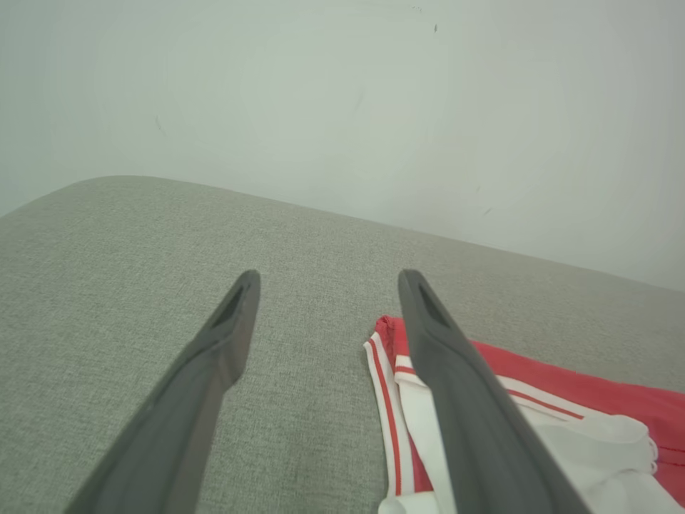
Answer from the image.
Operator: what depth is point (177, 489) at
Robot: ~55 mm
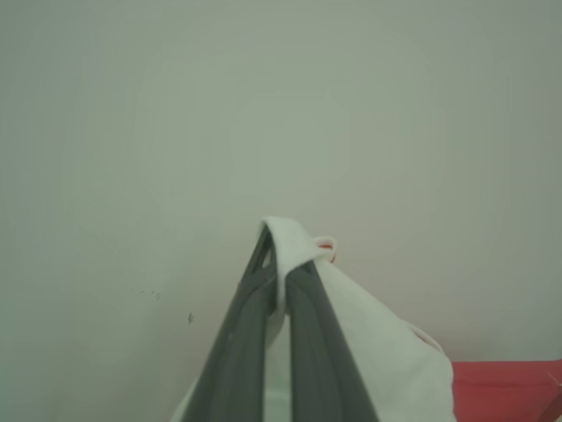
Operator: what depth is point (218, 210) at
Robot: ~224 mm
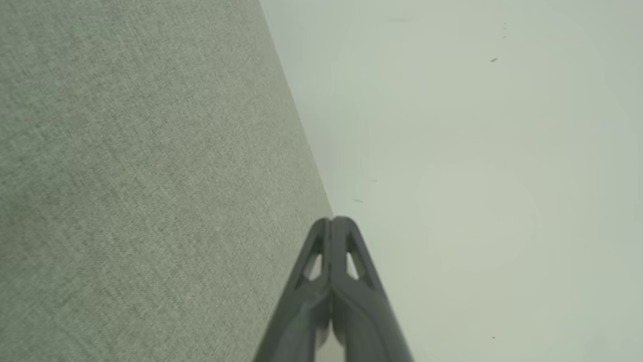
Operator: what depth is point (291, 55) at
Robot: ~597 mm
